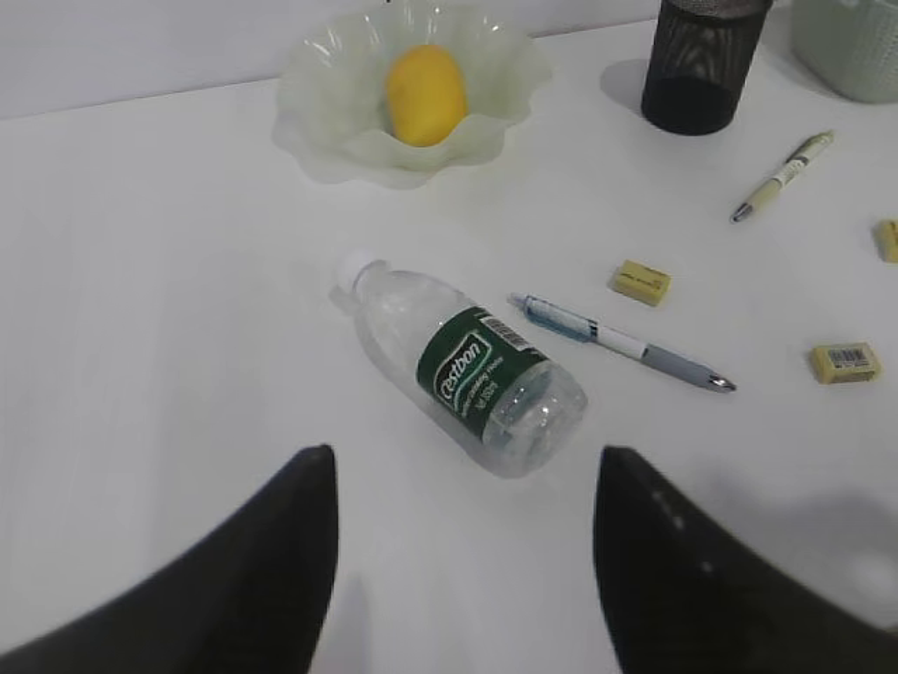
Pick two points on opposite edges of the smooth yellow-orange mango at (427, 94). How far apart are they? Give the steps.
Real size: about 6.2 cm
Opposite edges: (387, 101), (463, 89)
Apparent size = sqrt((463 - 387)^2 + (101 - 89)^2) = 77 px
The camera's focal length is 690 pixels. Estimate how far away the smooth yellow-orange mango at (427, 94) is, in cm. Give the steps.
Distance = focal length * real size / apparent size = 690 * 6.2 / 77 = 55.6 cm
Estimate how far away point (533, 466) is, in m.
0.380
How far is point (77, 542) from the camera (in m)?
0.362
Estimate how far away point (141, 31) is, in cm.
59.4
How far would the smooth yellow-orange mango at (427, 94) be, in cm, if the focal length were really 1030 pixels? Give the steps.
Distance = focal length * real size / apparent size = 1030 * 6.2 / 77 = 82.9 cm
